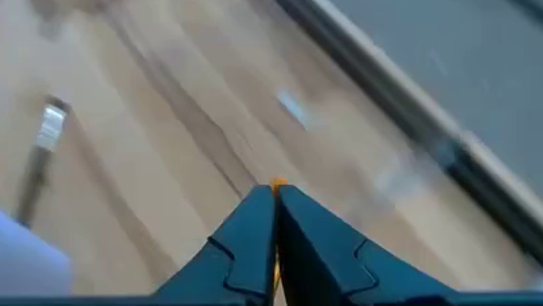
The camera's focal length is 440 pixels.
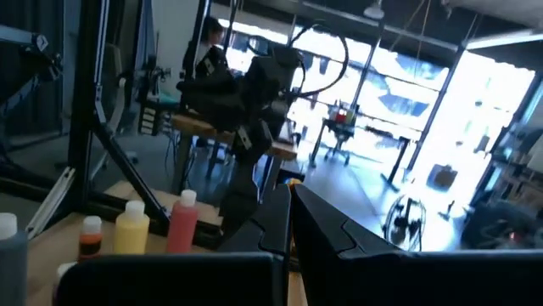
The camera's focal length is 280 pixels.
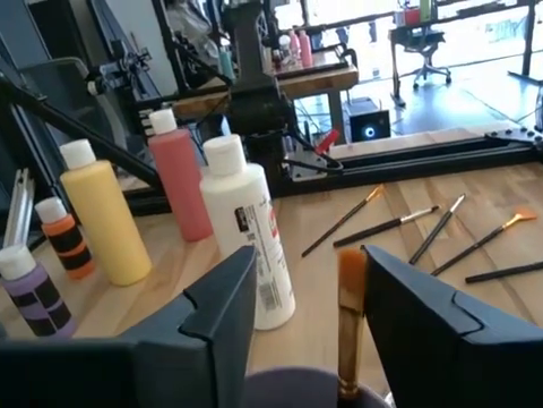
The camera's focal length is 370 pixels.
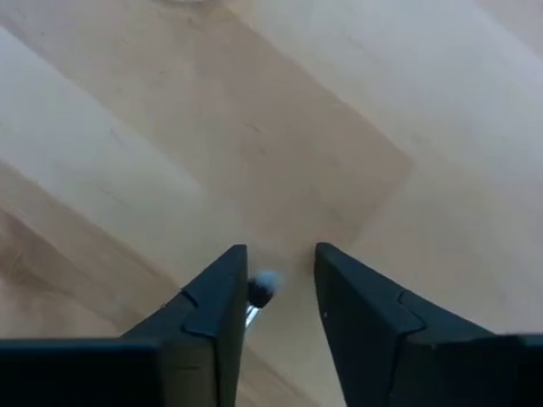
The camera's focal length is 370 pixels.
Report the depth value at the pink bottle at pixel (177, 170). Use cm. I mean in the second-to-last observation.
Approx. 43.7 cm.
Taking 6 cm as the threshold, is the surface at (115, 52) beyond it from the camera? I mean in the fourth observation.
Yes.
